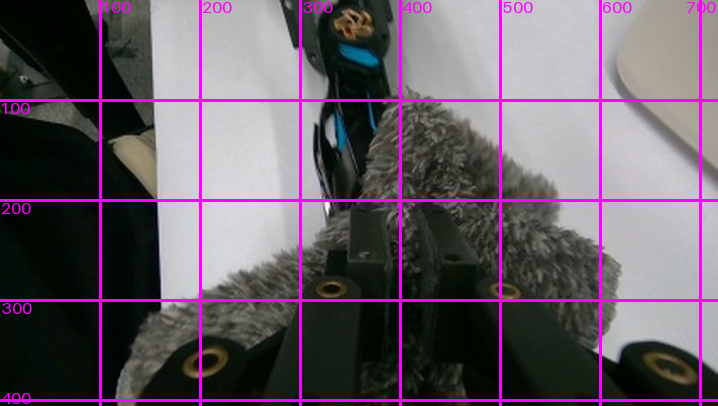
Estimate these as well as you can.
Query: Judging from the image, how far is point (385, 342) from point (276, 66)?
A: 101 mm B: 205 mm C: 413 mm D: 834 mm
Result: B
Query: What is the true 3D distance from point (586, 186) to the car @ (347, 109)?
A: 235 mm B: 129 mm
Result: B
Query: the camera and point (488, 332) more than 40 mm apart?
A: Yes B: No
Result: A
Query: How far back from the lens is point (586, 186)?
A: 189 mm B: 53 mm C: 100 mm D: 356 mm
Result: A
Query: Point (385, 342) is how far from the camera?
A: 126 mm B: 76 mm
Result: B
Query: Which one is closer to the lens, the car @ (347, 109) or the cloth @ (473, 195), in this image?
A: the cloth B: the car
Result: A
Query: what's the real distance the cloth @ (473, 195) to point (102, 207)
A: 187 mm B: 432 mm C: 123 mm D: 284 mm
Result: D
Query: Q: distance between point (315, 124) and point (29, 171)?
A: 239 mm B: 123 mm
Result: A
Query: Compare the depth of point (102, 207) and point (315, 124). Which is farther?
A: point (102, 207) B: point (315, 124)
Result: A
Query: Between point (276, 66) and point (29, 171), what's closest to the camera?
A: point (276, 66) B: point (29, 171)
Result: A
